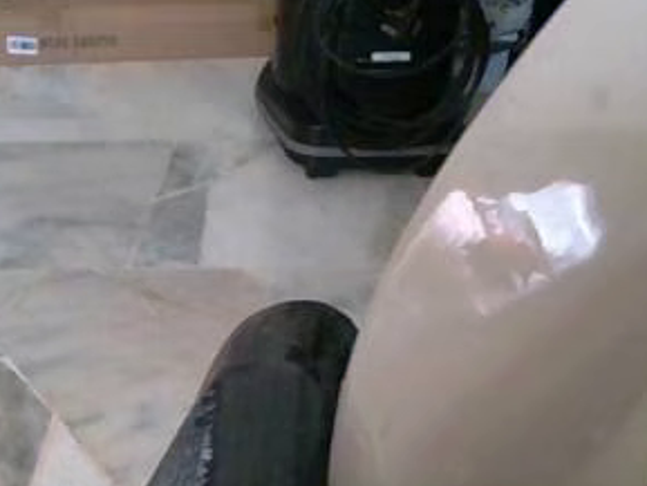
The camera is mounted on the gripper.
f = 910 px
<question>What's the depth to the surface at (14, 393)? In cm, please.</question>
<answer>Approx. 99.6 centimeters</answer>
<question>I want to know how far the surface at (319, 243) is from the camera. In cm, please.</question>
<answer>Approx. 122.3 centimeters</answer>
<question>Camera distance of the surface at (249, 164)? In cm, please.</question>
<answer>Approx. 135.5 centimeters</answer>
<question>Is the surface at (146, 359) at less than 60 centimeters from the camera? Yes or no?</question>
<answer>No</answer>
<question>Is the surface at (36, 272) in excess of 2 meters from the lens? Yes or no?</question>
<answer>No</answer>
